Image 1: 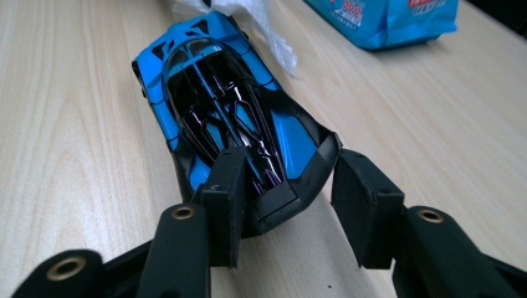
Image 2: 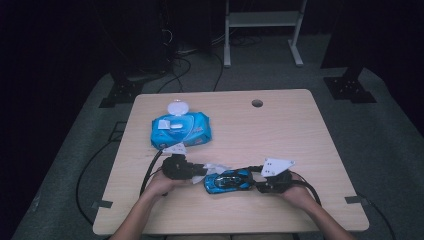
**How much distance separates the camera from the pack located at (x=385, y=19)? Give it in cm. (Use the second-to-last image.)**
23.5 centimeters.

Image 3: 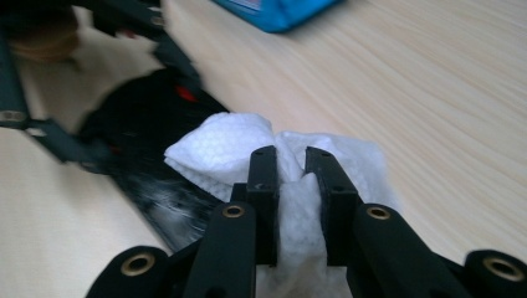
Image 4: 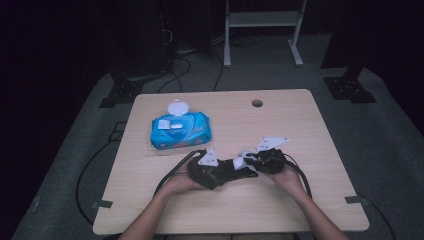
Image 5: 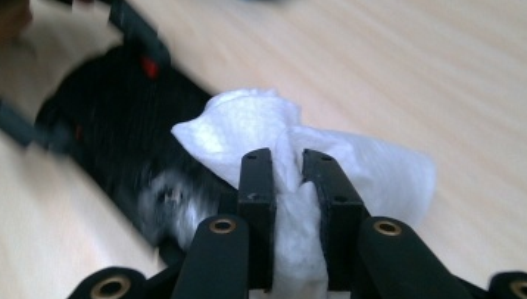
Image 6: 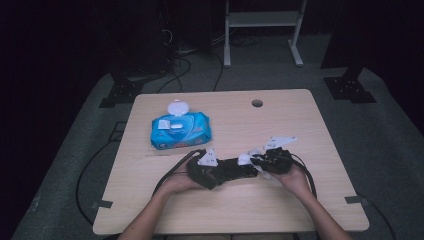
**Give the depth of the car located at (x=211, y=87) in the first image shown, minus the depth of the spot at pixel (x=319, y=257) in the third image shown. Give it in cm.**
3.7 centimeters.

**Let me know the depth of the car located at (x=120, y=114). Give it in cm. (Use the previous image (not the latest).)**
15.4 centimeters.

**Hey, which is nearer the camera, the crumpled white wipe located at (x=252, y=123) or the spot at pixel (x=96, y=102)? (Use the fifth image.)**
The crumpled white wipe located at (x=252, y=123).

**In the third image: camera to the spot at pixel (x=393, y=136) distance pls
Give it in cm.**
17.9 centimeters.

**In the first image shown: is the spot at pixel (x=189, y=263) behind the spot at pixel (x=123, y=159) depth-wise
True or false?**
False.

